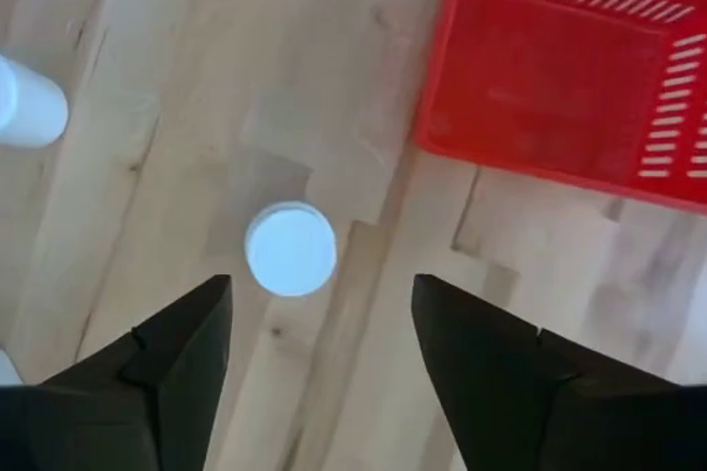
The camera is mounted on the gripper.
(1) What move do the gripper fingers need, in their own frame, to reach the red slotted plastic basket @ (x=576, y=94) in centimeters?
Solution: Right by 14.5 centimetres / up by 3.6 centimetres / forward by 15.5 centimetres
